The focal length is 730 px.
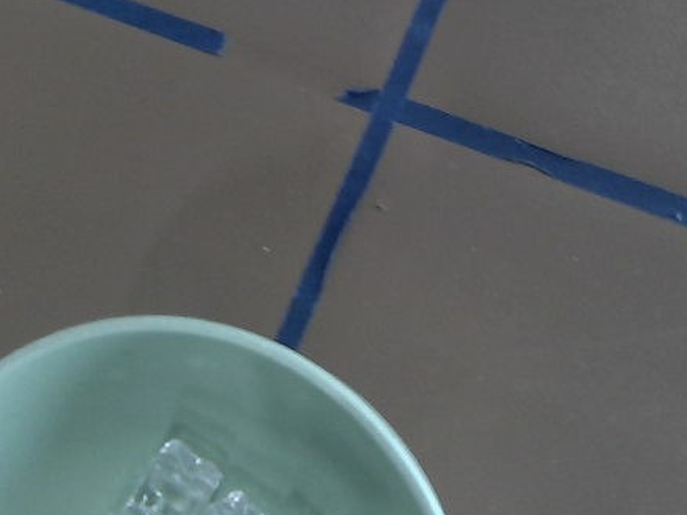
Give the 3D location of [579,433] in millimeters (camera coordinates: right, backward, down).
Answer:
(82, -250, 62)

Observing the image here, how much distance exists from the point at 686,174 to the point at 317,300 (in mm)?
140

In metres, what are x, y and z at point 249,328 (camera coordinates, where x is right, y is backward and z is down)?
(-0.035, -0.279, 0.027)

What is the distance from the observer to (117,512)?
210 millimetres

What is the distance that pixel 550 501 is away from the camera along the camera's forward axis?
25.0cm

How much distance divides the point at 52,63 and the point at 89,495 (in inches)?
7.20

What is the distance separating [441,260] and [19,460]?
0.147 m

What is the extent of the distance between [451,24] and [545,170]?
0.066 metres

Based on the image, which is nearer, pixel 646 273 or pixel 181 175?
pixel 646 273

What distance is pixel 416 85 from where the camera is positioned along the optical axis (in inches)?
10.69

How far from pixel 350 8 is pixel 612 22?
0.322ft

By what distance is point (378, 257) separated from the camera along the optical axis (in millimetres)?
270

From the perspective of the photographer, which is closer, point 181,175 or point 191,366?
point 191,366

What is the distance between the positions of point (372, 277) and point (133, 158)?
0.354 ft

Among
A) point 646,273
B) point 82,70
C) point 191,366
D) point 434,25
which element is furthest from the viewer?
point 82,70

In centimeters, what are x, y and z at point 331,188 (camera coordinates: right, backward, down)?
(-0.4, -27.6, -2.6)

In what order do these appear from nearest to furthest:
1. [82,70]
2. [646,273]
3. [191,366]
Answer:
[191,366] < [646,273] < [82,70]

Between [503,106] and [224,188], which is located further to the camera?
[224,188]

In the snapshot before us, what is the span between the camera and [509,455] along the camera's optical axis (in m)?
0.255

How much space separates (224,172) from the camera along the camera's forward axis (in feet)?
0.939

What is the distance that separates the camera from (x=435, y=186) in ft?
0.877

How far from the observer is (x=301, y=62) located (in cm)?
28.3

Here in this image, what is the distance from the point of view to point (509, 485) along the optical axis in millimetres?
254
